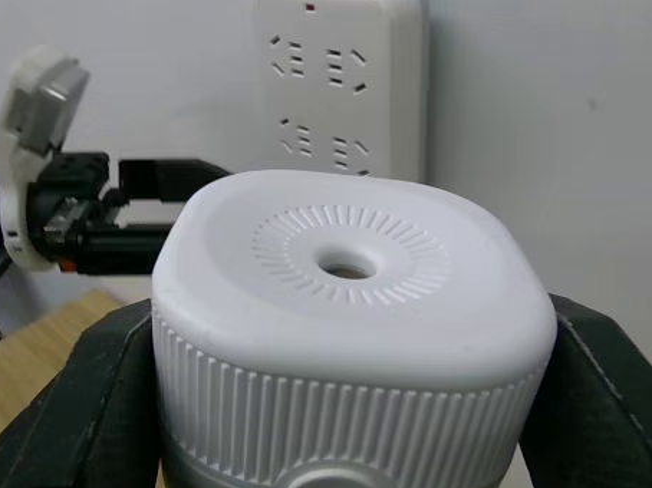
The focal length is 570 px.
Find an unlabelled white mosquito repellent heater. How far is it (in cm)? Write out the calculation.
Location: (348, 294)
Endpoints: (158, 382), (540, 382)
Size in the image = 540 − 158 = 382 px
Real size ≈ 4.9 cm
Distance = focal length × real size / size in the image = 570 × 4.9 / 382 = 7.3 cm
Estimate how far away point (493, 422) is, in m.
0.068
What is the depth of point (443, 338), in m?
0.067
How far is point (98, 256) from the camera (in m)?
0.259
